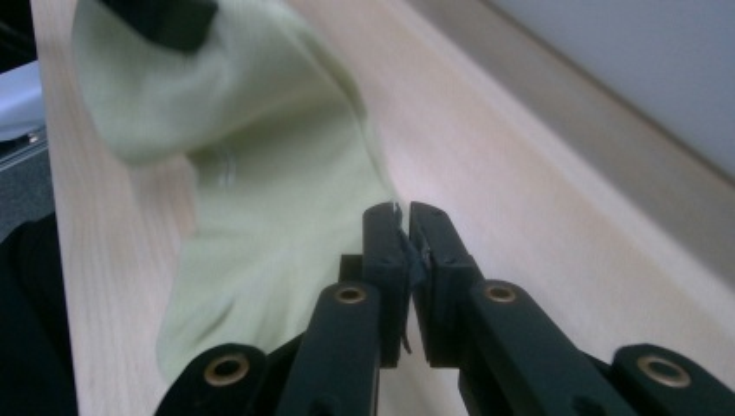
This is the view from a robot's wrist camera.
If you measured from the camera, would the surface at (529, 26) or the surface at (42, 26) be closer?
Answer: The surface at (529, 26).
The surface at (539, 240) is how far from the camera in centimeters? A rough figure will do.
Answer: 14cm.
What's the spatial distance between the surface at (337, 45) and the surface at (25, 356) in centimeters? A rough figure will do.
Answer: 26cm.
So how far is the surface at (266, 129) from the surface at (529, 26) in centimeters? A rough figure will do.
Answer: 13cm.
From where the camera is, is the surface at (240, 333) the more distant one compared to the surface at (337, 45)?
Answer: No.
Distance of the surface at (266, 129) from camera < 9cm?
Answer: No.
